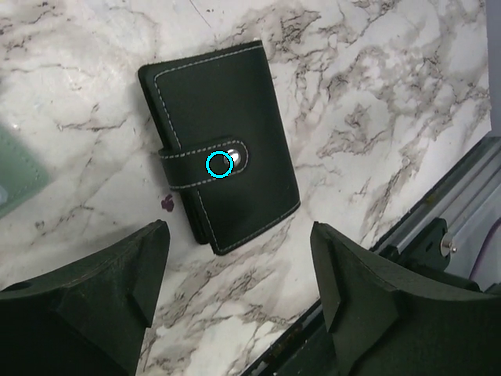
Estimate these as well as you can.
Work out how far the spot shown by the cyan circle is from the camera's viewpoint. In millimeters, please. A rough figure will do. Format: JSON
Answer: {"result_mm": 160}
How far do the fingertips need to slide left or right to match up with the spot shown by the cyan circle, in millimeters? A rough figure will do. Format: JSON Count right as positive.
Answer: {"right_mm": -11}
